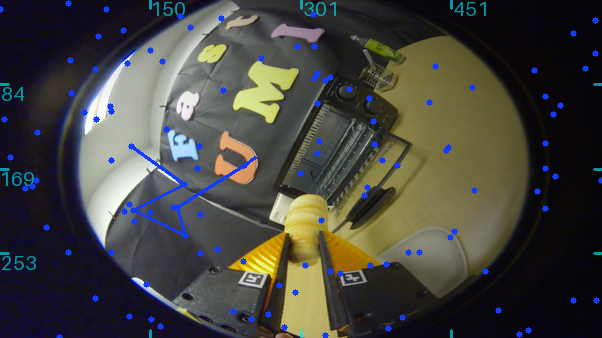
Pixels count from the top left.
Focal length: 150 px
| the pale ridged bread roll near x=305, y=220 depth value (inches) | 6 |
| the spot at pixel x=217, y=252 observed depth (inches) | 27 |
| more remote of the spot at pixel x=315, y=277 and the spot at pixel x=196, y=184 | spot at pixel x=196, y=184 |
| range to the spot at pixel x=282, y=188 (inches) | 15 |
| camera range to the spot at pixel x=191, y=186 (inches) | 37 |
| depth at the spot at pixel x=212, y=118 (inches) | 30 |
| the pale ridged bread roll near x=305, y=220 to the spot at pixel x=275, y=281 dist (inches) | 3 |
